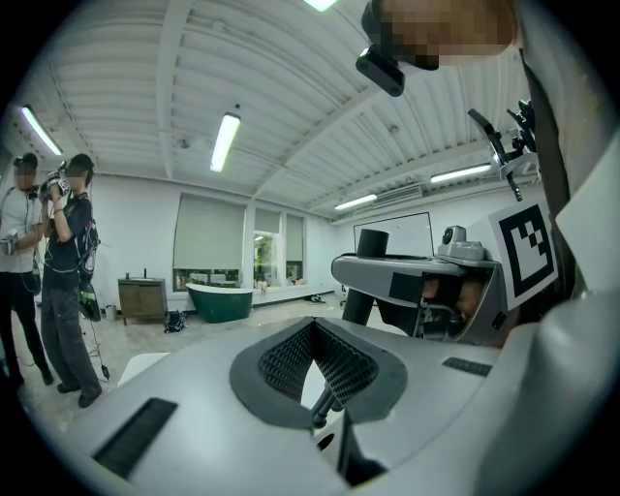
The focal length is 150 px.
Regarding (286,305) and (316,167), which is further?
(286,305)

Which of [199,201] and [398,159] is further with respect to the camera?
[199,201]

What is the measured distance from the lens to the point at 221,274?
302.6 cm

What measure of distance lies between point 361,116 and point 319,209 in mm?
3232

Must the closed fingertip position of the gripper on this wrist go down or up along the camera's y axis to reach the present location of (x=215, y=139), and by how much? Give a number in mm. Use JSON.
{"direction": "up", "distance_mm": 1646}

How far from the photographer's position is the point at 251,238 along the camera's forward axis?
3415mm

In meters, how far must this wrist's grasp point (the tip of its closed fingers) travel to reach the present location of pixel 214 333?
2.565

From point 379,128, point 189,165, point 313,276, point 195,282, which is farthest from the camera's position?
point 313,276

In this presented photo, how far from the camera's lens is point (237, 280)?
3.269m

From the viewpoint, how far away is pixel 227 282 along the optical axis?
3.105 m

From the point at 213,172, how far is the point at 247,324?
3015mm

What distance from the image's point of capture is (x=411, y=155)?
2.065m

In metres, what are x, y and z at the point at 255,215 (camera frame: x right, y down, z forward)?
(-1.413, -0.786, 3.527)

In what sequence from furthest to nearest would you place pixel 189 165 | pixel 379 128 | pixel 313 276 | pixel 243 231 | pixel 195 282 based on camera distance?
pixel 313 276
pixel 243 231
pixel 195 282
pixel 189 165
pixel 379 128

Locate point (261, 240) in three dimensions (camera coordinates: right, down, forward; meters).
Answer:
(-1.299, -0.154, 3.678)

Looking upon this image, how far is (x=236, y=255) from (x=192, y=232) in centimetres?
113.0

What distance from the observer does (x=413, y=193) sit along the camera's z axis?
291.2 centimetres

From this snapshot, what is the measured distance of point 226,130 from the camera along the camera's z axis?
125.3 cm

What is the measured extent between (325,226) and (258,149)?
3.441 m

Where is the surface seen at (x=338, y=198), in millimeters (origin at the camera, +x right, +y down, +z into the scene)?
(678, -1214, 3531)

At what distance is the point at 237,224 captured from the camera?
3332 millimetres

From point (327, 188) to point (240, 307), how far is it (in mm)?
3240

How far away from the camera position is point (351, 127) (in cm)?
166.5

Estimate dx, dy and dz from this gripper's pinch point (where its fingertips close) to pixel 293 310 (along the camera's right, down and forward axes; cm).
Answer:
(-42.6, 140.5, 306.9)

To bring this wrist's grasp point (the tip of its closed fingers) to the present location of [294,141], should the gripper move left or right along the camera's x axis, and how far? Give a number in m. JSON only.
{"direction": "left", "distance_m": 0.257}

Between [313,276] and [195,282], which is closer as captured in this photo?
[195,282]

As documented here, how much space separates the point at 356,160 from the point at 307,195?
68.02 inches
